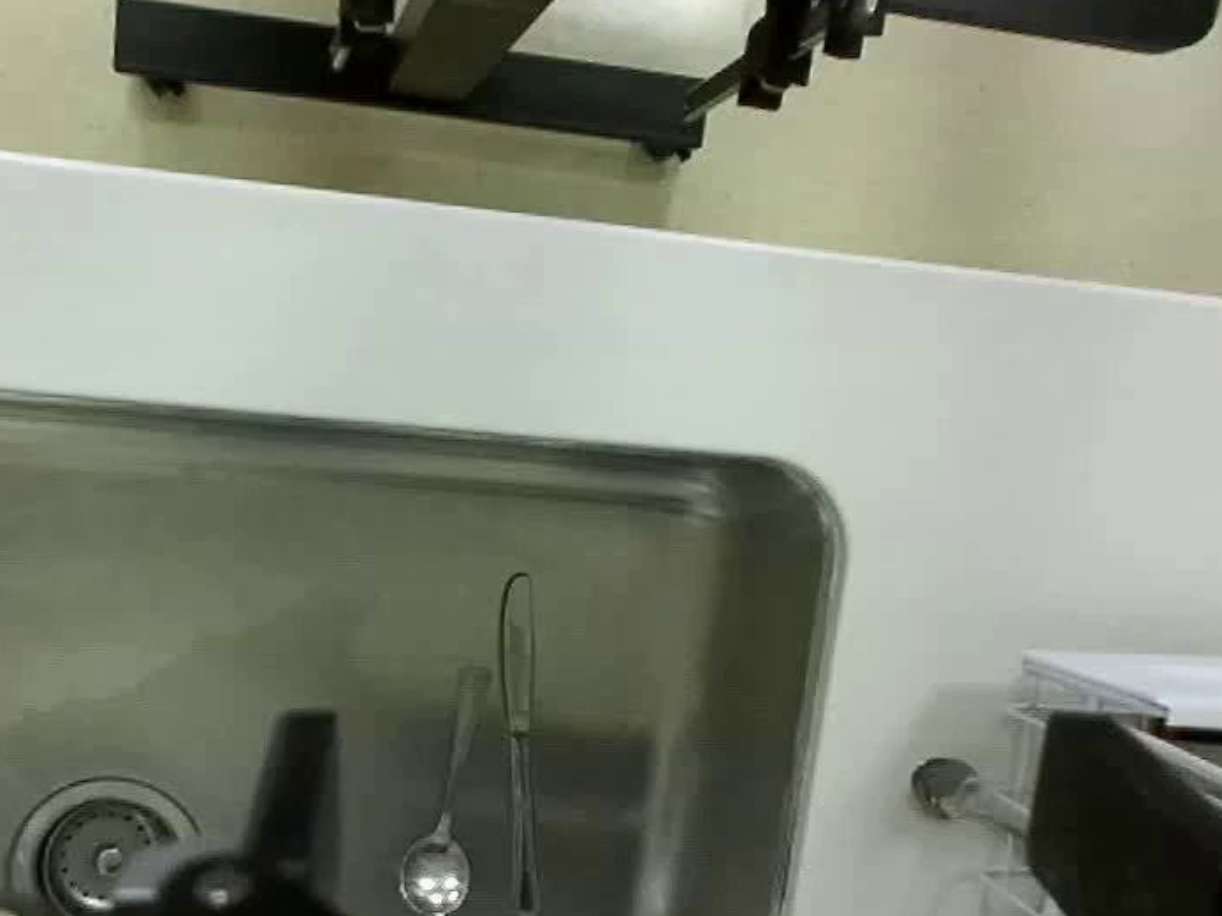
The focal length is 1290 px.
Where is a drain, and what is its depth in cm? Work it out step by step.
Pixel: (99, 820)
Opposite edges: (51, 794), (119, 873)
Size in pixels = √((119 - 51)² + (873 - 794)²) = 104 px
Real size ≈ 6.2 cm
Distance from the camera = focal length · real size / size in pixels = 1290 · 6.2 / 104 = 76.9 cm
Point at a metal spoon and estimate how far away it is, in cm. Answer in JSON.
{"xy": [435, 864], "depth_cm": 79.6}
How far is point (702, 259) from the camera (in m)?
0.609
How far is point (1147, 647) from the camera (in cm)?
68.7
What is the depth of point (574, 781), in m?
0.801
